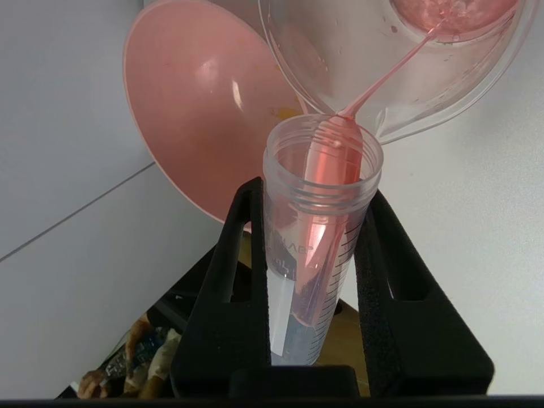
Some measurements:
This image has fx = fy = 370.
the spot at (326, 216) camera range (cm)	10
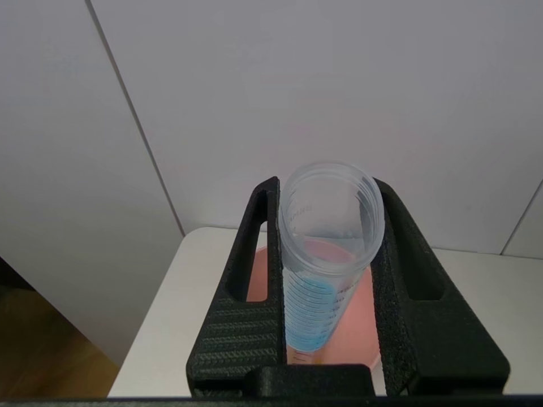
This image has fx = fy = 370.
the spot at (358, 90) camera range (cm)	30
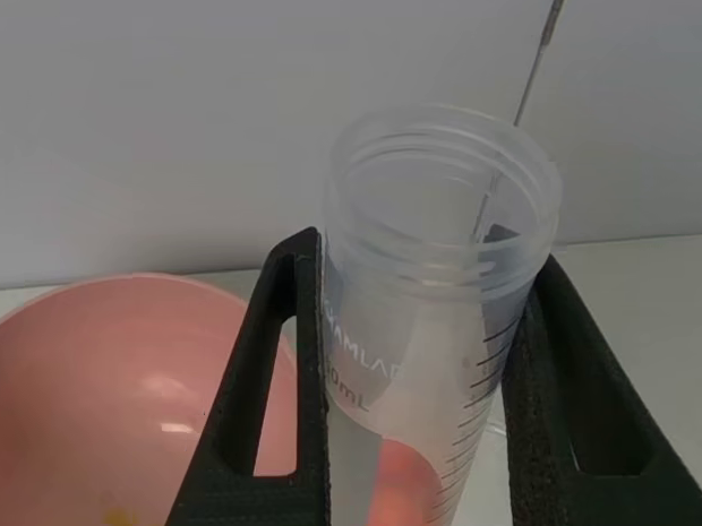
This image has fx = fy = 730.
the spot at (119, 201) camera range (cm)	39
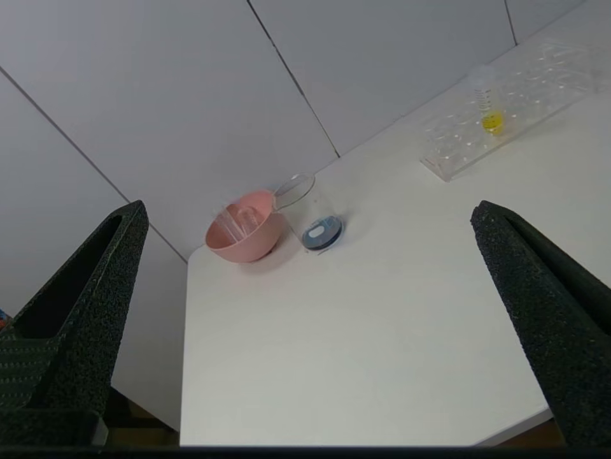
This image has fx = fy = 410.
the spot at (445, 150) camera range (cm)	67
